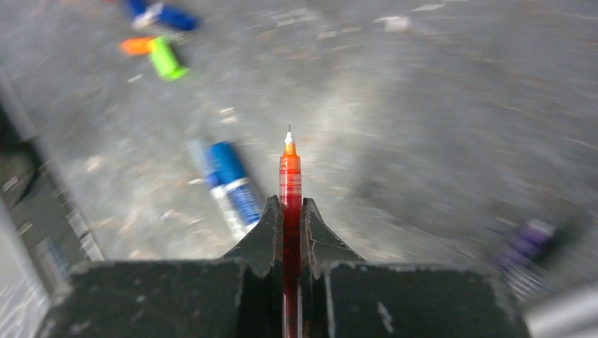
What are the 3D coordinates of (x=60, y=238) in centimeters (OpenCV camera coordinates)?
(-26.0, 7.5, 33.2)

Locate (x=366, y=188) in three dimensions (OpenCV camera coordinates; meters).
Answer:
(0.042, 0.011, 0.187)

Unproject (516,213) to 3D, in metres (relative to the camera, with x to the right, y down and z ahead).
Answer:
(0.112, 0.022, 0.155)

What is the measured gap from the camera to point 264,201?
219 mm

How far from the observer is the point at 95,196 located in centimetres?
30.3

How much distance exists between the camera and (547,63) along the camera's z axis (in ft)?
0.48

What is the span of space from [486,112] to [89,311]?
0.18 m

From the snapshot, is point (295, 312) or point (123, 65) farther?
point (123, 65)

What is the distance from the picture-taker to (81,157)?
0.31 metres

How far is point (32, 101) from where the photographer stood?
0.34m

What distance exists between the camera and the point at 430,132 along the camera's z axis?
169mm

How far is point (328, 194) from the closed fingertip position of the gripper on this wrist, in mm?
53

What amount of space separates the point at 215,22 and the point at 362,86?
4.91 inches

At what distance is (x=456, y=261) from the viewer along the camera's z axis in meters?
0.17

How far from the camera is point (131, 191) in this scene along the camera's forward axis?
0.28 metres

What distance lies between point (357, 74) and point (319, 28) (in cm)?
4.0

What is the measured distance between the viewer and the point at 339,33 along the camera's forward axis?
0.19 meters

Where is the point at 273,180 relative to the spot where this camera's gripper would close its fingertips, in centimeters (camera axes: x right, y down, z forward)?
(-1.5, -0.9, 6.5)

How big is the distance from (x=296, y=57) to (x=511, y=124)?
0.425ft

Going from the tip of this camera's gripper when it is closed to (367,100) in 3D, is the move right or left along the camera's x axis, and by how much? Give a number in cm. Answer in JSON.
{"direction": "right", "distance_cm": 4.3}

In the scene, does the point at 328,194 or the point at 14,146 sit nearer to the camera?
the point at 328,194

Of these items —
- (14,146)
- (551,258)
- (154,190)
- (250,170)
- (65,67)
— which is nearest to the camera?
(551,258)

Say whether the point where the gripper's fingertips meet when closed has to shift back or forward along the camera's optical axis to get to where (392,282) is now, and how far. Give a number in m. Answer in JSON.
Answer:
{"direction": "back", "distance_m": 0.117}

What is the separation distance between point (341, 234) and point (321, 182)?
0.116ft

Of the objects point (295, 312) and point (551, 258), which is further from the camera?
point (551, 258)

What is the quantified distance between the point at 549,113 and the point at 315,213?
0.414 feet

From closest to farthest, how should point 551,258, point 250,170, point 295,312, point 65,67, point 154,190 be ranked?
1. point 295,312
2. point 551,258
3. point 250,170
4. point 154,190
5. point 65,67
